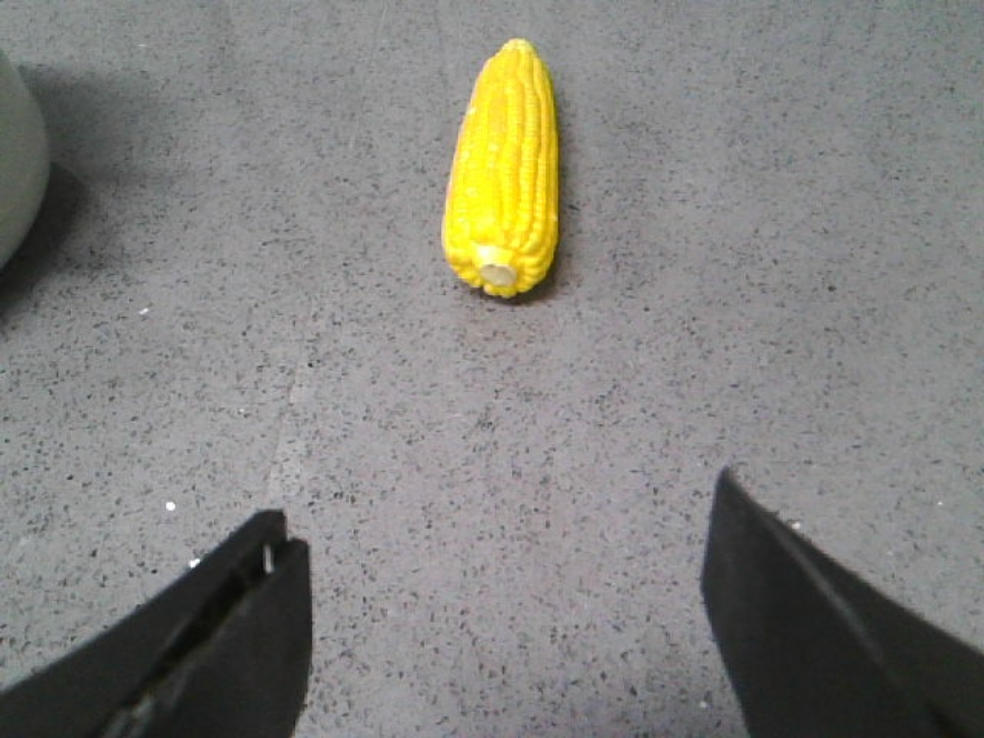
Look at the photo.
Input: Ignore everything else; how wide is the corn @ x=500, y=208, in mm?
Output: 49 mm
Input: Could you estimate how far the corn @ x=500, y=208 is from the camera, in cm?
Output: 32.5 cm
